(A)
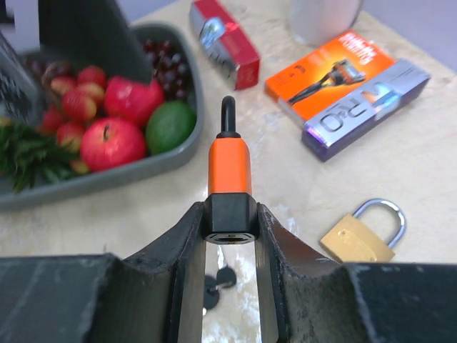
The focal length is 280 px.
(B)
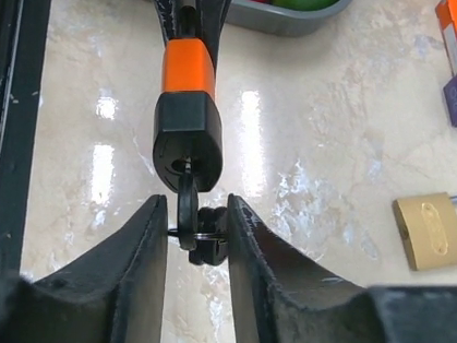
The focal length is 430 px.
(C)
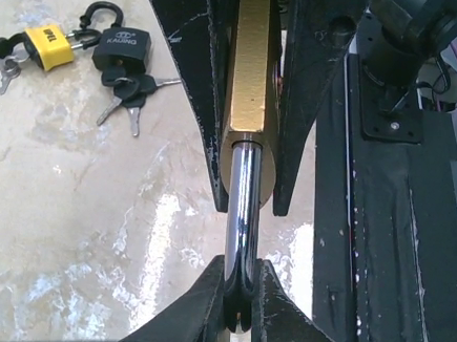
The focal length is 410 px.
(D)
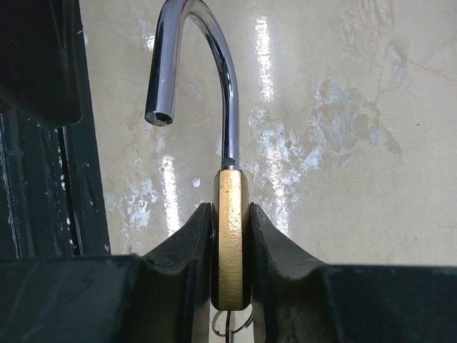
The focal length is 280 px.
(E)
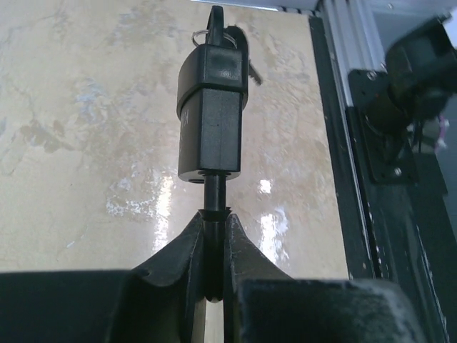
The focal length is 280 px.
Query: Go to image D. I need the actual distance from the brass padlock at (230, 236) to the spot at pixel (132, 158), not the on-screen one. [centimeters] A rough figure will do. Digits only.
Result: 24
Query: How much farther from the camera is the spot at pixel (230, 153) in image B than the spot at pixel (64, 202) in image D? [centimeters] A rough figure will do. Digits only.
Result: 12
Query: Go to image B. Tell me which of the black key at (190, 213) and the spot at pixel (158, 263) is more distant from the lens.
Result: black key at (190, 213)
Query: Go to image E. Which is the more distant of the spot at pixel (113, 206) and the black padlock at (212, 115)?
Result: spot at pixel (113, 206)
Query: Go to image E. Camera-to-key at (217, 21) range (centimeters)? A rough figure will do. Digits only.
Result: 12
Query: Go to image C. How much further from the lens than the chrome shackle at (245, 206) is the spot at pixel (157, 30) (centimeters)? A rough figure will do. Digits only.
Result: 40
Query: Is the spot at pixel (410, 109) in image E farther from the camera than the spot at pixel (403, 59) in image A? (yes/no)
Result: no
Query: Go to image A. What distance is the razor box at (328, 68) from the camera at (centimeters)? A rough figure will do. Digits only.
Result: 42
